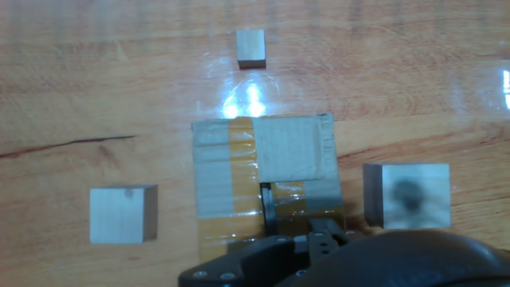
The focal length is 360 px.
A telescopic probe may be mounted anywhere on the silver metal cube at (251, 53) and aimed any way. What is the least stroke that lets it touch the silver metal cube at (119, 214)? about 15 centimetres
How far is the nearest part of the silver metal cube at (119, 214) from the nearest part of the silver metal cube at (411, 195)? about 21 centimetres
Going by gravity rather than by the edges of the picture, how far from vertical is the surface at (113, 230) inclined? about 89°
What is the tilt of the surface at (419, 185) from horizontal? about 1°
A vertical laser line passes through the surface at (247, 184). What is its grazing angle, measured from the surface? about 89°
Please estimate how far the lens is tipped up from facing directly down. about 2°
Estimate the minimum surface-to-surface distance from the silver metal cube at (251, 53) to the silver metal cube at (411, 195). about 14 centimetres
